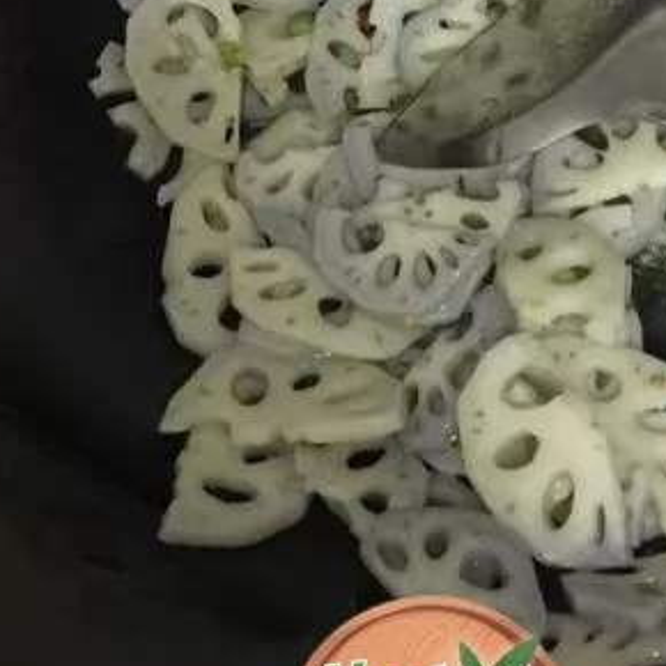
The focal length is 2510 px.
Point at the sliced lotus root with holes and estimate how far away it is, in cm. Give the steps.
Position in the image: (285, 398)
Edges: (173, 396), (400, 403)
Size in the image = √((400 − 173)² + (403 − 396)²) = 227 px
True size ≈ 7.0 cm
Distance from the camera = focal length × true size ÷ size in the image = 2510 × 7.0 ÷ 227 = 77.4 cm
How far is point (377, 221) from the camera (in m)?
0.802
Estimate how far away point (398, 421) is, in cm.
76.3
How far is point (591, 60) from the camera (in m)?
0.821
